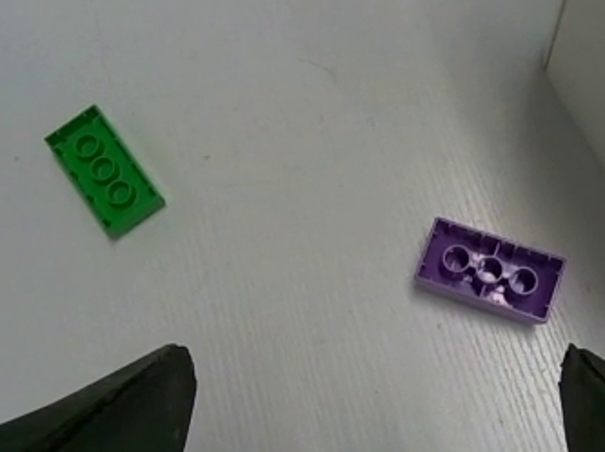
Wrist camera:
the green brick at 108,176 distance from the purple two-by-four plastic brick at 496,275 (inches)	7.8
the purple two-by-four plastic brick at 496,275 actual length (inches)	2.5
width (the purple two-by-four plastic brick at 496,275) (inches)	1.3
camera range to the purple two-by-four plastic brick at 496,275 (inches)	13.2
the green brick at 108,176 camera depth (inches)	14.0
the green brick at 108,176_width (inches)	1.2
